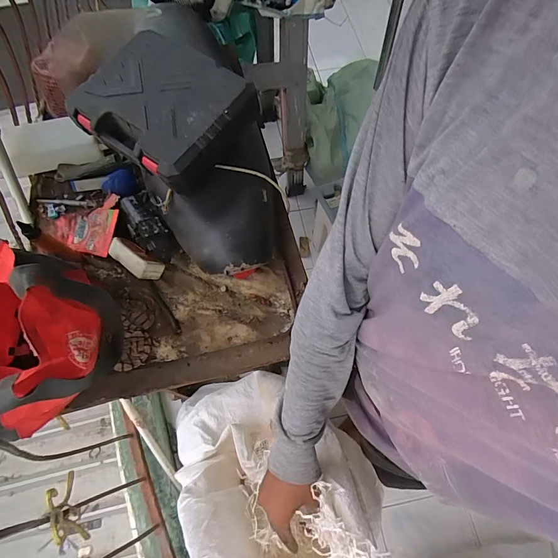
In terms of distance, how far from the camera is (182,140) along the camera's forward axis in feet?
1.988

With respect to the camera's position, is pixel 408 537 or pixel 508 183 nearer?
pixel 508 183

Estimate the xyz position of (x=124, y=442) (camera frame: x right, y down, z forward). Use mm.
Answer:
(-485, 510, 1107)

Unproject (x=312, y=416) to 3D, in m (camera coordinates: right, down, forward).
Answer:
(0.041, 0.166, 0.427)

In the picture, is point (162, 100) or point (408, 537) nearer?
point (162, 100)

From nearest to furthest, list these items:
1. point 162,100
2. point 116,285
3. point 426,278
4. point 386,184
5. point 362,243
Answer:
point 426,278 → point 386,184 → point 362,243 → point 162,100 → point 116,285

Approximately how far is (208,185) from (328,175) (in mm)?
844

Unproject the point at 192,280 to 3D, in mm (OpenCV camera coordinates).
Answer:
(-171, 3, 699)

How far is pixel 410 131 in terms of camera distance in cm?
23.1

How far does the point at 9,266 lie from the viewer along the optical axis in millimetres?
409

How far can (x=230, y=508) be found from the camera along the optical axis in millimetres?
722

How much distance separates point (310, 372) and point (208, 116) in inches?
18.73

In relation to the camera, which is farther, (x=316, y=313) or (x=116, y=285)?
(x=116, y=285)

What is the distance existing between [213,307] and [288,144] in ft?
3.110

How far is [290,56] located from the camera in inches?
43.48

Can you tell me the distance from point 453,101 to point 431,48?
32mm

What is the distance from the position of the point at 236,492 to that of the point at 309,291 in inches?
25.33

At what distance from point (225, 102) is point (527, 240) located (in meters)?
0.580

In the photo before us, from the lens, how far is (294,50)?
3.554 ft

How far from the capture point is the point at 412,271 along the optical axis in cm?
25.3

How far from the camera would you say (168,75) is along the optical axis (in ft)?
2.153

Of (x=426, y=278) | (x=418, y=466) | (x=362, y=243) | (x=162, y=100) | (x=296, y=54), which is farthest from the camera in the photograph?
(x=296, y=54)

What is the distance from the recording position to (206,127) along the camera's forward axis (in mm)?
614
